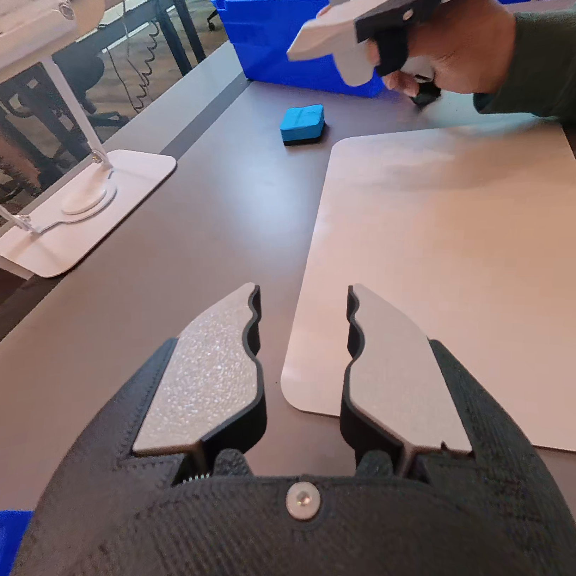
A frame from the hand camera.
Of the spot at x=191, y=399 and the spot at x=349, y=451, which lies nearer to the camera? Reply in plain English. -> The spot at x=191, y=399, I think.
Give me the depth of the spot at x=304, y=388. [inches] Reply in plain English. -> About 7.6 in.
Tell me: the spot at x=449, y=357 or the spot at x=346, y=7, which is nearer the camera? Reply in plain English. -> That's the spot at x=449, y=357.
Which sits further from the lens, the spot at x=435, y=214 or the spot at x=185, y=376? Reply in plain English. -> That would be the spot at x=435, y=214.
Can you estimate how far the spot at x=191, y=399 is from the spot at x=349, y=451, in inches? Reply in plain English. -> I get 5.3 in.
